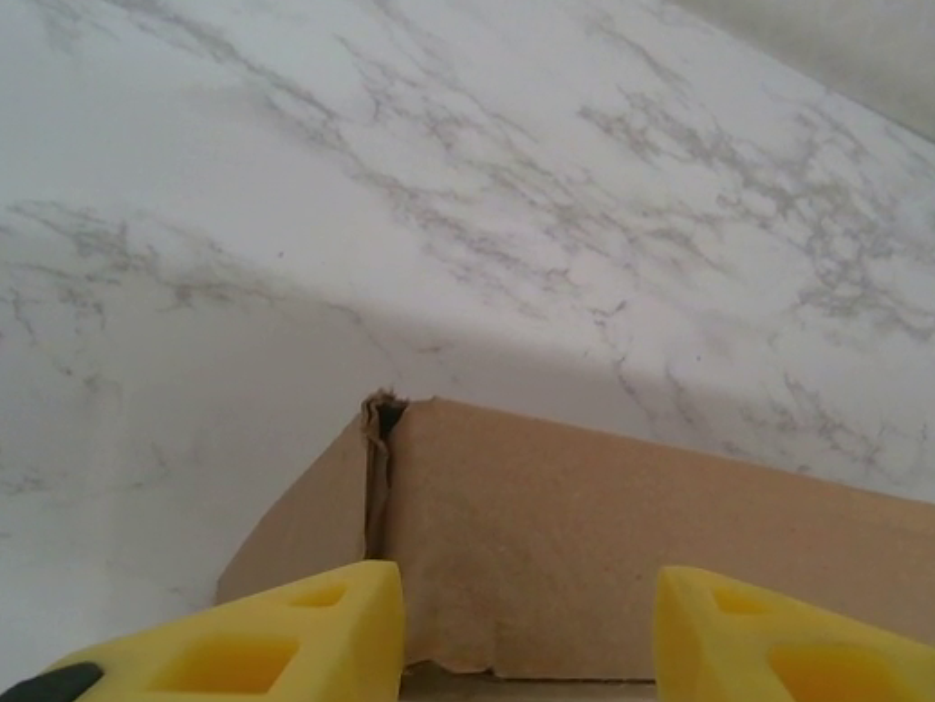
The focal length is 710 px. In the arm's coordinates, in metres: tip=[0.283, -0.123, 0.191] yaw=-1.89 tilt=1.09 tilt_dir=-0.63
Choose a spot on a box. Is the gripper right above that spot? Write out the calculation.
Box: pixel (529, 529)
Spot straight below the gripper: (467, 621)
Gap right in the image: about 0.010 m
Gap up in the image: about 0.016 m
Image right, in the arm's axes = (cos(yaw), sin(yaw)) = (cos(-1.89), sin(-1.89)) = (-0.314, -0.949)
Image up, in the arm's axes = (-sin(yaw), cos(yaw)) = (0.949, -0.314)
Move = gap right * image right + gap up * image up = 0.010 * (-0.314, -0.949) + 0.016 * (0.949, -0.314) = (0.012, -0.015) m
Goal = tip + move = (0.283, -0.123) + (0.012, -0.015) = (0.295, -0.138) m
Distance to move = sqrt(0.012^2 + (-0.015)^2) = 0.019 m
Lined up (within 0.02 m)? 0.019 < 0.02, so yes
